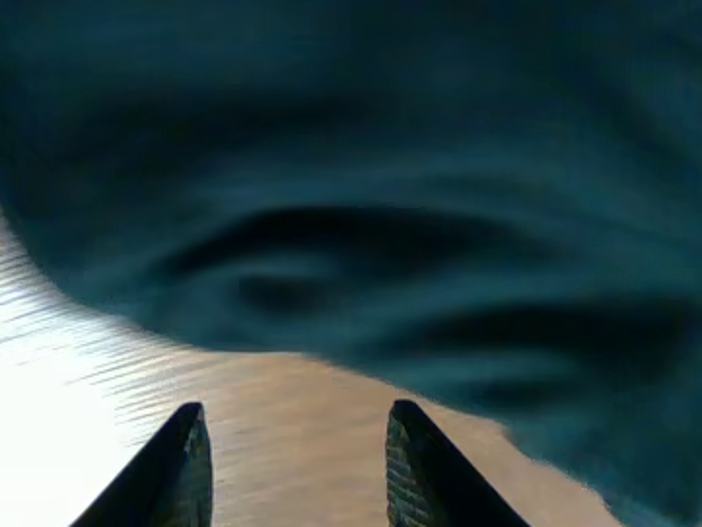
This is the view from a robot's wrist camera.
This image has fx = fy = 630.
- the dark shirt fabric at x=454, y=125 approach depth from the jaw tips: 1.9 inches.
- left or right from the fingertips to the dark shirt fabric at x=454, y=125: Right.
